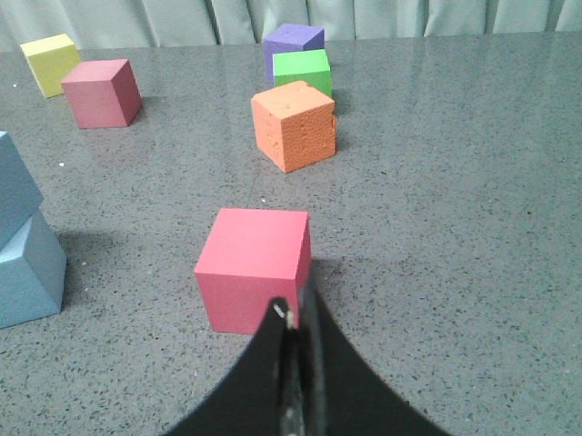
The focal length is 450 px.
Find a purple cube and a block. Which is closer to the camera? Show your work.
Purple cube: at (292, 36), depth ≈ 56.8 cm
Block: at (255, 258), depth ≈ 27.2 cm
Depths: 27.2 < 56.8
Closer to the camera: block
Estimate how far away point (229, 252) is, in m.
0.28
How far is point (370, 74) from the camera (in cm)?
60.8
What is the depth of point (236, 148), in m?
0.48
